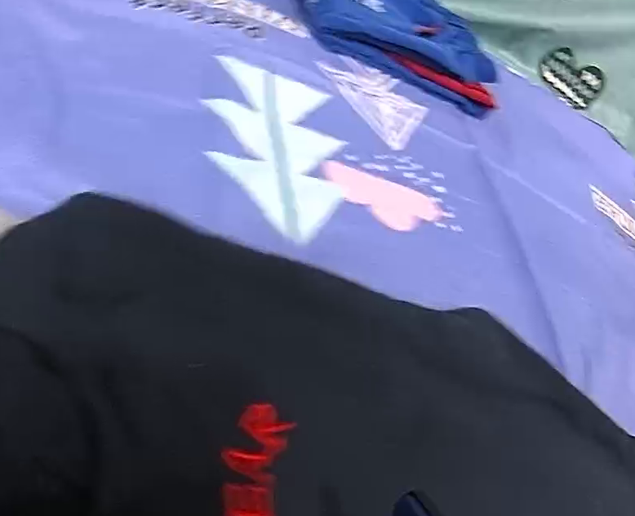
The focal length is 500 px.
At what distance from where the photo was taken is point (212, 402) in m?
0.141

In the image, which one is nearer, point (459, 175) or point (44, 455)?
point (44, 455)

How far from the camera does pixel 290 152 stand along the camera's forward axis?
30.5cm

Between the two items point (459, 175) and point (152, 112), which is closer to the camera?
point (152, 112)

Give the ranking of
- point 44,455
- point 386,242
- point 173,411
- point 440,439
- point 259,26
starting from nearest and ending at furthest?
point 44,455 < point 173,411 < point 440,439 < point 386,242 < point 259,26

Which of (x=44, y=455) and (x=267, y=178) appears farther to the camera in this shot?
(x=267, y=178)

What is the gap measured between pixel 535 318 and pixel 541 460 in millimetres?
134

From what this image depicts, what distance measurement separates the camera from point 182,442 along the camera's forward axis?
0.422ft

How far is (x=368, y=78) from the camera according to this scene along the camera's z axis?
416 mm

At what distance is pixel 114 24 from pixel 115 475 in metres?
0.301

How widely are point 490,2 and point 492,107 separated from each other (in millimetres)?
254

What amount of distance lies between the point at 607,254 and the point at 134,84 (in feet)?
1.701

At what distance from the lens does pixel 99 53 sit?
278 millimetres

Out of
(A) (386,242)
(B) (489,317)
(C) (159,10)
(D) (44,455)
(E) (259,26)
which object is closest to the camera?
(D) (44,455)

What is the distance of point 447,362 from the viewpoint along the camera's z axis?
0.703ft

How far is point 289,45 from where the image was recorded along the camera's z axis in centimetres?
37.9

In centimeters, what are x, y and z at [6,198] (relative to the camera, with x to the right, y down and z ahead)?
(-12.9, -3.1, 18.5)

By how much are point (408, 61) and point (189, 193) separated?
29.4 cm

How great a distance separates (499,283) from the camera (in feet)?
1.097

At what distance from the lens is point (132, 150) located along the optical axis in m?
0.240

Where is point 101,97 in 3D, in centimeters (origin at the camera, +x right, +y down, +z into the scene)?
(-11.5, -9.5, 25.6)

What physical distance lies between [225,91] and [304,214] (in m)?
0.105

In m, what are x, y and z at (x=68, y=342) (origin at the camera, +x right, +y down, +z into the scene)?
(-0.065, 0.021, 0.119)
